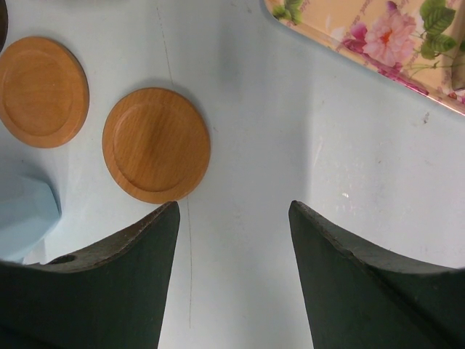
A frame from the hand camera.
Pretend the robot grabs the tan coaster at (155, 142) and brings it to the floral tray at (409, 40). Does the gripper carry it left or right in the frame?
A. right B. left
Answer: A
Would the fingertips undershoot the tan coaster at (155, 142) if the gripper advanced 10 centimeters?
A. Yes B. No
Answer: B
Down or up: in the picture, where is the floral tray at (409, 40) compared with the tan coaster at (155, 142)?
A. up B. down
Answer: A
